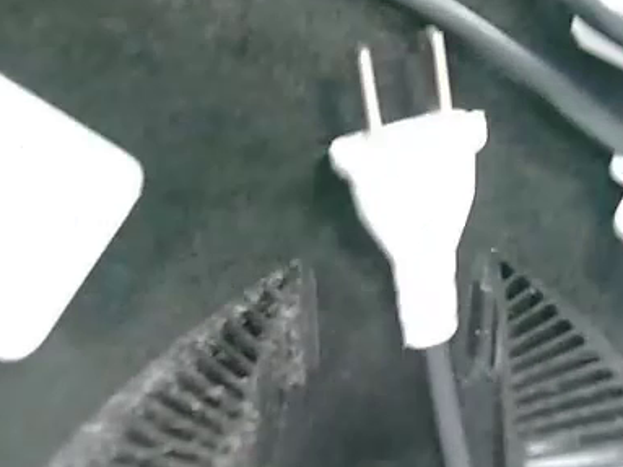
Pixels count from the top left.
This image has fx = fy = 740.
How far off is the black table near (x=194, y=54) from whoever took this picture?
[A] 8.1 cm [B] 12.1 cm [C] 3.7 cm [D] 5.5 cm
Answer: B
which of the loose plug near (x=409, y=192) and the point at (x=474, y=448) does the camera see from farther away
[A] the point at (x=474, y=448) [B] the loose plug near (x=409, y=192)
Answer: A
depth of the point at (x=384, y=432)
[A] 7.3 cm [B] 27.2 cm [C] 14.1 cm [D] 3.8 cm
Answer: C
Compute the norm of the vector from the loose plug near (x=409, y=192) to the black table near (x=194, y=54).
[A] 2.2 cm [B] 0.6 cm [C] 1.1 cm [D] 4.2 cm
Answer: D
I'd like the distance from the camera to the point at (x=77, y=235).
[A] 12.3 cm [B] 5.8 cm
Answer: A
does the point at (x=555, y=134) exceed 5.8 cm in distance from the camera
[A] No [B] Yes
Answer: B
